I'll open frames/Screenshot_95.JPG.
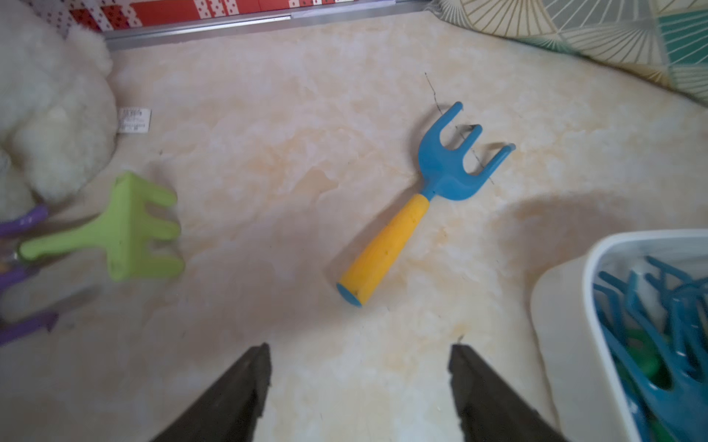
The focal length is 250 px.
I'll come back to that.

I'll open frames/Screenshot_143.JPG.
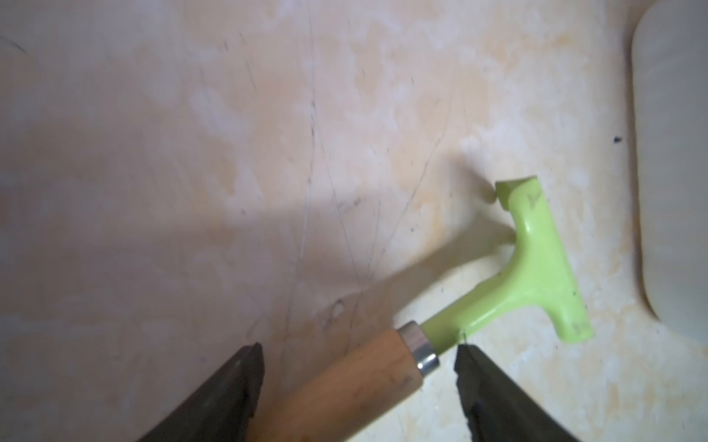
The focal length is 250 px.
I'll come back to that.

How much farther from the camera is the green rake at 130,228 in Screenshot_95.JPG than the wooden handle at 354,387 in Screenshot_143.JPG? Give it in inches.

3.2

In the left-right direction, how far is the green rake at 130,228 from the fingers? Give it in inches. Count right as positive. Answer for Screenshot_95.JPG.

-6.2

